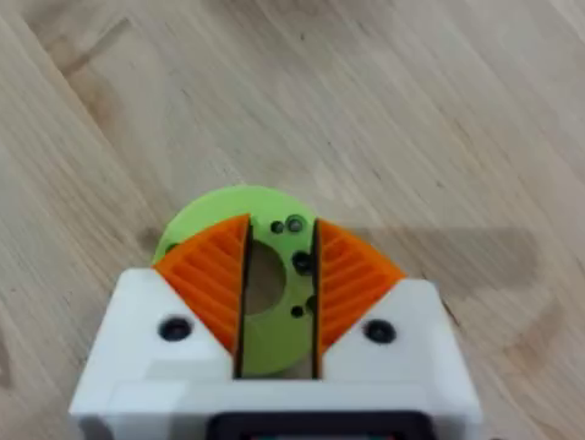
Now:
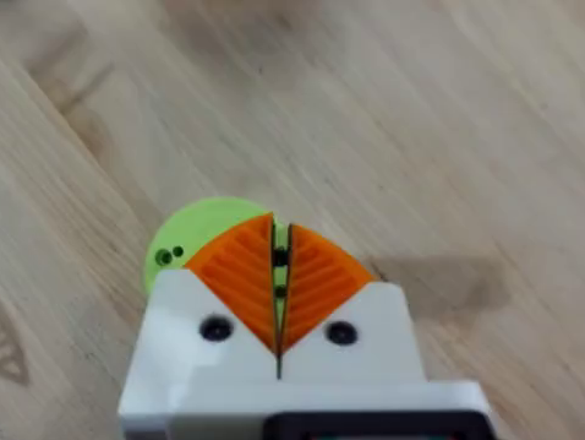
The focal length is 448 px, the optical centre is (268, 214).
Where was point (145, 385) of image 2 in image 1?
on the gripper
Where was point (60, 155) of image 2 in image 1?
[61, 123]
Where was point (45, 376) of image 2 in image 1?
[31, 381]
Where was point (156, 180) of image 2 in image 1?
[170, 160]
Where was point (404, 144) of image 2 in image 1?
[470, 134]
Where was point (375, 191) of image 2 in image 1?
[431, 189]
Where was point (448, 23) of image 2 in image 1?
out of view
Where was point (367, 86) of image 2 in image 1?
[429, 61]
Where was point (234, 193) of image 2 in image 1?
[262, 180]
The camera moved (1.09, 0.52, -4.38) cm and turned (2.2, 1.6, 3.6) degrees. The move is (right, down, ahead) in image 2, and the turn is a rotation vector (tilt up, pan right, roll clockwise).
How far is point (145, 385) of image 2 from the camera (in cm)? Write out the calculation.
Same point in image 1: it moves with the camera, so can't triangulate
Depth ≈ 11.7 cm
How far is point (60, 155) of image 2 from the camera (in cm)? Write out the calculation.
Same point in image 1: (61, 123)
Lens distortion: small
Corrected for the turn = (61, 123) rotated by (-2.2, -1.6, -3.6) degrees = (42, 153)
Disparity in x = 42 - 60 = -18 px
Pixels from centre = 42 - 268 = -226 px
Depth = (focal length · move right - pixels from centre · move ahead) / disparity = (448 · 1.09 - (-226) · (-4.38)) / (-18) = (488.32 - 989.88) / (-18) = -501.56 / (-18) = 27.9 cm
